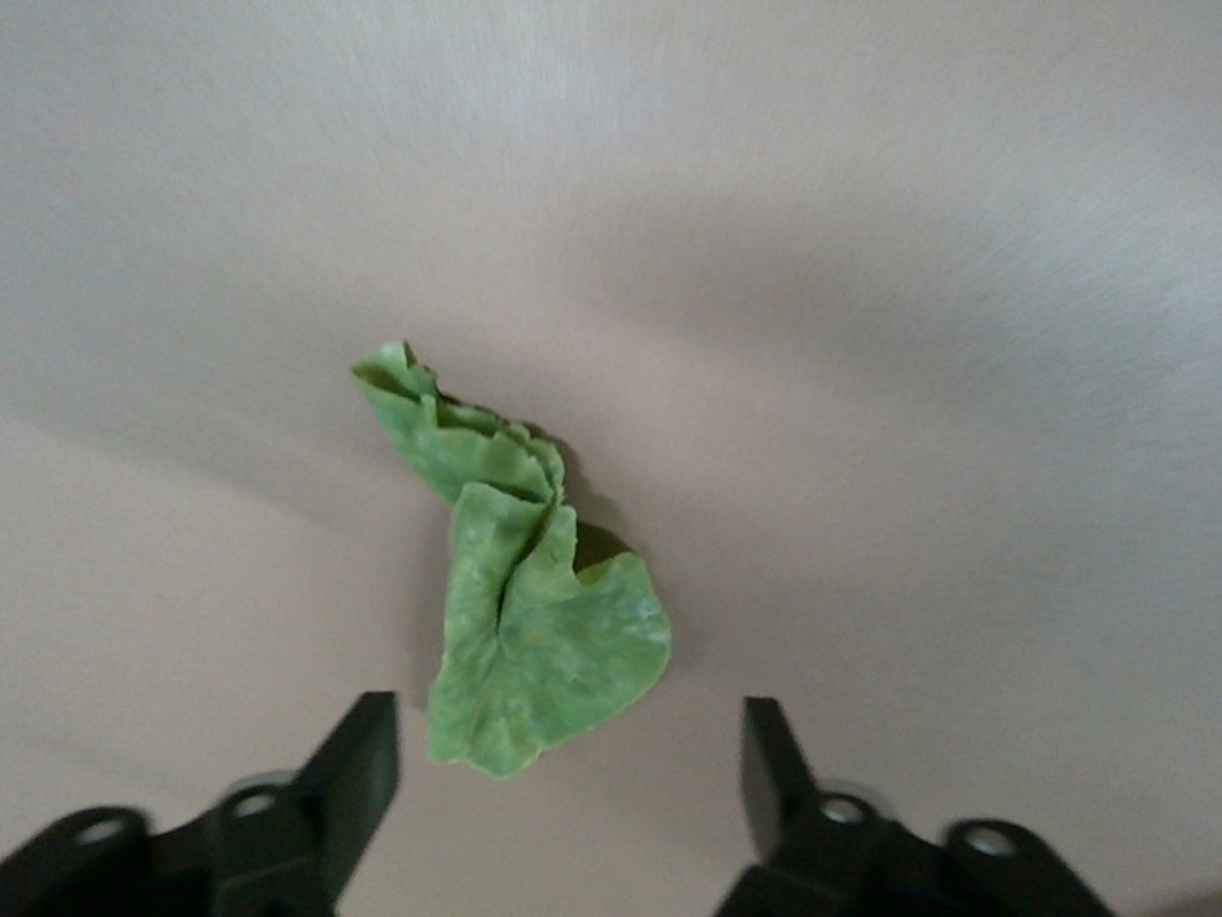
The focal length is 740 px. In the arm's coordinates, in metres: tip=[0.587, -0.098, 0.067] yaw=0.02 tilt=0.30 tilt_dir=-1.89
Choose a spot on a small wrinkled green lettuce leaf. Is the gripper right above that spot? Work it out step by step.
Small wrinkled green lettuce leaf: pixel (554, 644)
Spot straight below the gripper: (602, 603)
Error right in the image ≈ -0.016 m
Error up in the image ≈ -0.018 m
Image right, in the arm's axes = (cos(yaw), sin(yaw)) = (cos(0.02), sin(0.02)) = (1.000, 0.020)
Image up, in the arm's axes = (-sin(yaw), cos(yaw)) = (-0.020, 1.000)
Move = error right * image right + error up * image up = -0.016 * (1.000, 0.020) + (-0.018) * (-0.020, 1.000) = (-0.016, -0.018) m
New position = tip + move = (0.587, -0.098) + (-0.016, -0.018) = (0.571, -0.116) m
Length of the move = sqrt((-0.016)^2 + (-0.018)^2) = 0.024 m
Lined up (within 0.02 m)? 0.024 >= 0.02, so no
